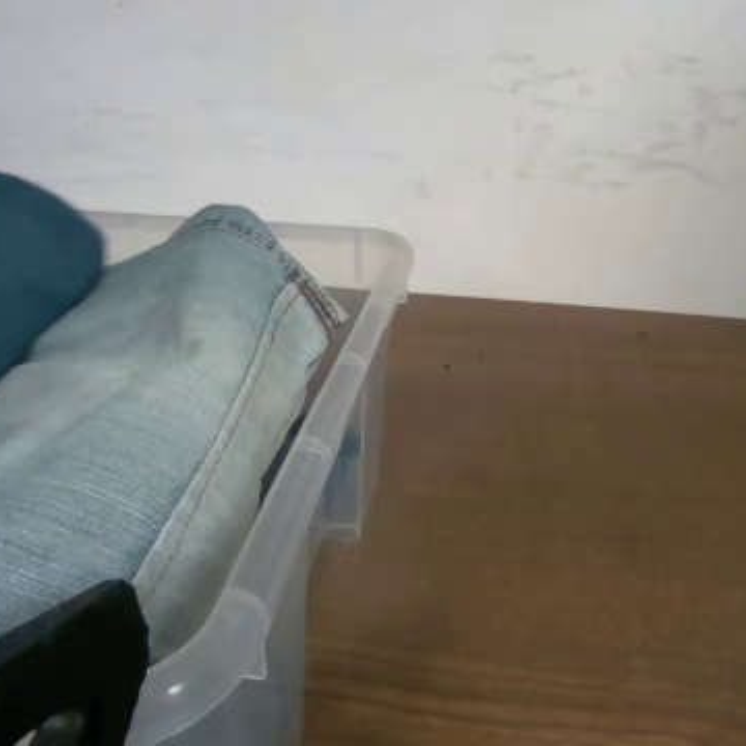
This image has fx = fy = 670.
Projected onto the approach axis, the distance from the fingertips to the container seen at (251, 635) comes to 1.3 in.
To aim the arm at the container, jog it 1.8 in to the left and 1.5 in down.
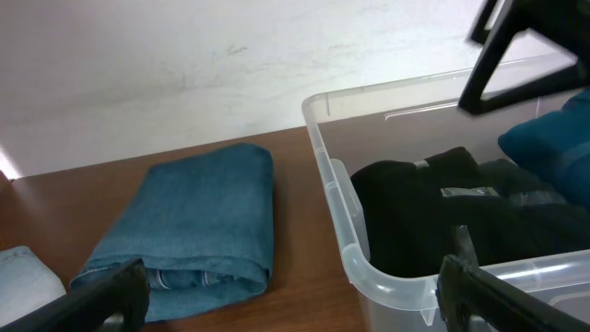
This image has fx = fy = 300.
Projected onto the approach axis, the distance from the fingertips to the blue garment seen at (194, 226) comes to 7.3 in.
